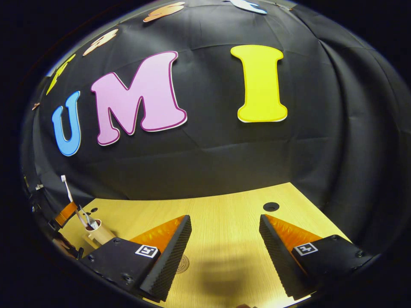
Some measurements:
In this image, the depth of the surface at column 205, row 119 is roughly 0.396 meters.
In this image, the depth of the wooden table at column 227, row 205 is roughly 0.440 meters.
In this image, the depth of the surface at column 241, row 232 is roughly 0.297 meters.
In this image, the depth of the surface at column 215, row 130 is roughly 0.407 meters.
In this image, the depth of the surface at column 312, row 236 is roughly 0.066 meters.
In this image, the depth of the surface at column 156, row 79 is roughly 0.350 meters.
